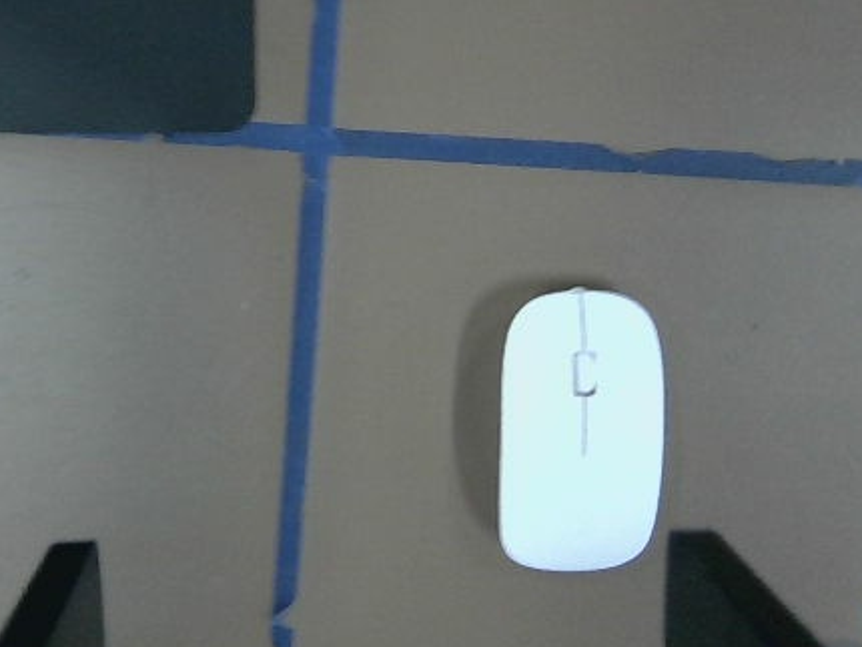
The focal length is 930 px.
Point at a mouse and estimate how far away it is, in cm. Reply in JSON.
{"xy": [582, 371], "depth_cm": 34.0}
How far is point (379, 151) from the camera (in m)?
0.34
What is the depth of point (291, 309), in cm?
36.0
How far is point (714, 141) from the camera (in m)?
0.34
